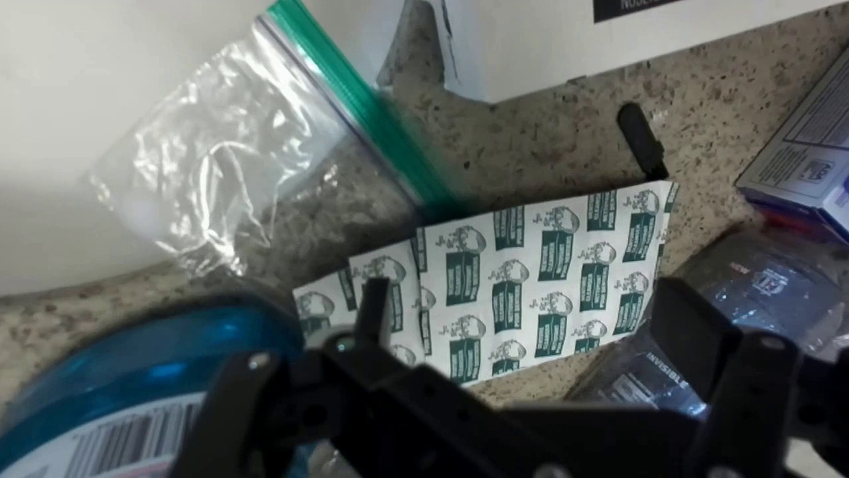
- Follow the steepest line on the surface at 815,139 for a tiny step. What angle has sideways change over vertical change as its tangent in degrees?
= 9
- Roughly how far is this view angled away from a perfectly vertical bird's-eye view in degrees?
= 29
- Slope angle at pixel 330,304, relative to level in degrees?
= 5
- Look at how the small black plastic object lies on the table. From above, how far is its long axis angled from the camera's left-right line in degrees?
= 52
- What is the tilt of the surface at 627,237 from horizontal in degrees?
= 2
